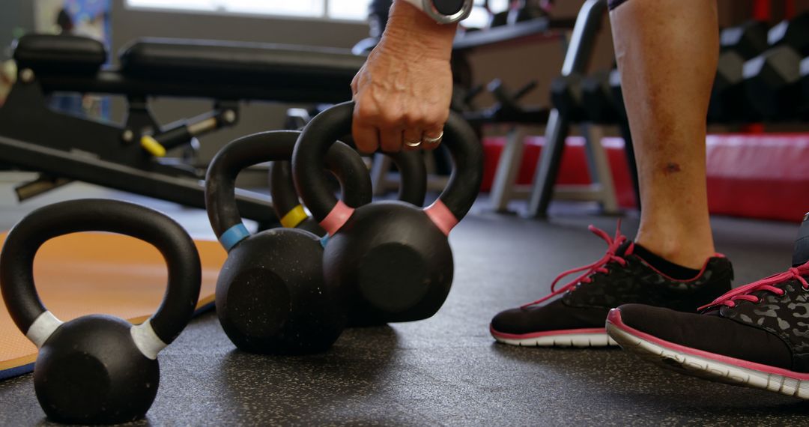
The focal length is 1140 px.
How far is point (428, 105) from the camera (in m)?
1.100
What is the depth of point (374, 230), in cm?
112.1
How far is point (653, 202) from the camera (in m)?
1.387
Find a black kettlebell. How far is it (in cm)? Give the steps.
Location: (276, 256)
Edge pixels: (270, 132), (282, 353)
Size in the image = √((282 - 270)² + (353 - 132)²) = 221 px
Physical size ≈ 24.5 cm
Depth = focal length · physical size / size in the image = 1140 · 24.5 / 221 = 126.4 cm
